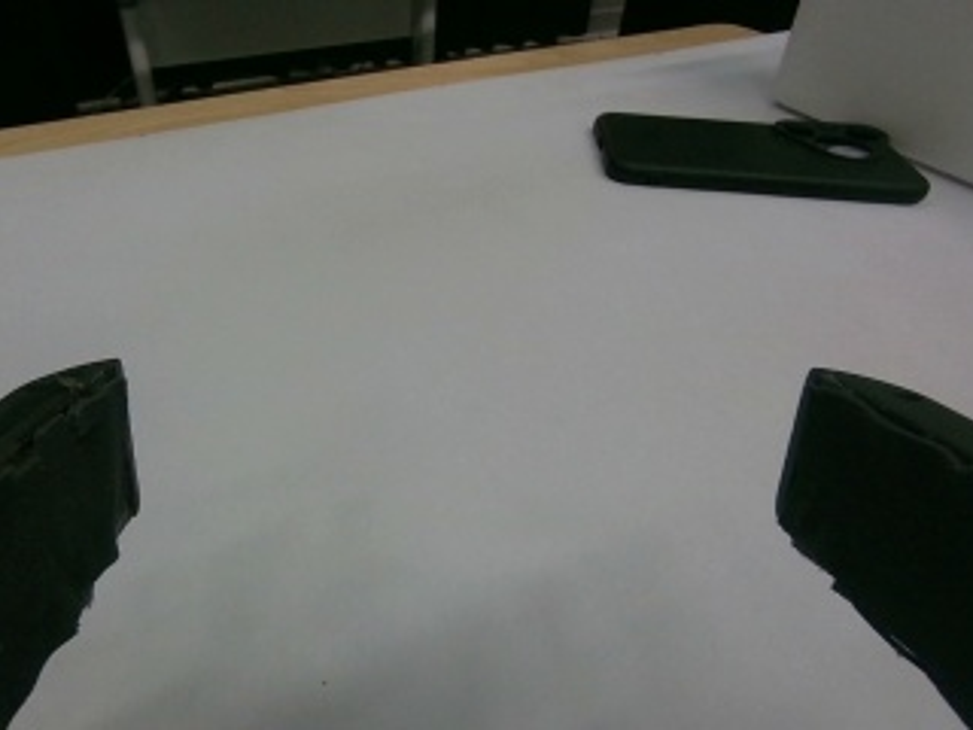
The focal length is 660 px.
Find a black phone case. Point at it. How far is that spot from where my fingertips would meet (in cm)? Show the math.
Where the fingertips would meet: pixel (451, 409), depth ≈ 11.4 cm
Black phone case: pixel (786, 159), depth ≈ 35.1 cm
Forward = object depth - fingertip depth = 35.1 - 11.4 = 23.7 cm
Right of the fingertips ≈ 19.9 cm
Down from the fingertips ≈ -11.8 cm
Straight-line distance = sqrt(forward^2 + right^2 + down^2) = sqrt(23.7^2 + 19.9^2 + (-11.8)^2) = 33.1 cm
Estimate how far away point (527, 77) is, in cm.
46.7
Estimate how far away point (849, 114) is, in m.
0.392
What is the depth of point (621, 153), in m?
0.351
